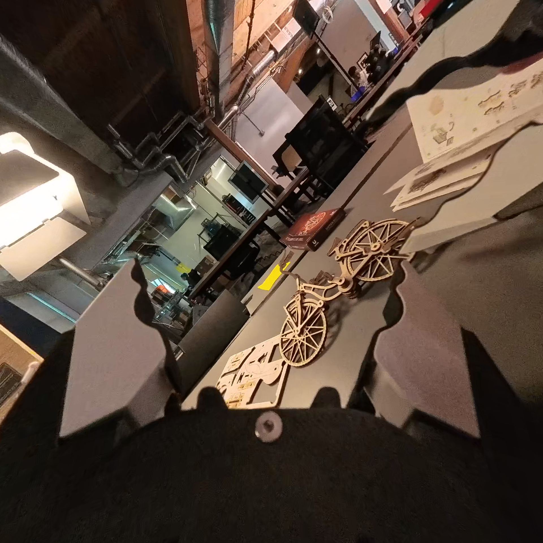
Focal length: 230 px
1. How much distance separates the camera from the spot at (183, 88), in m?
Looks like 3.863m.
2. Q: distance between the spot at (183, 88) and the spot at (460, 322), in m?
Somewhere around 5.131m.
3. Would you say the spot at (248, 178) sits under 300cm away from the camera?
yes
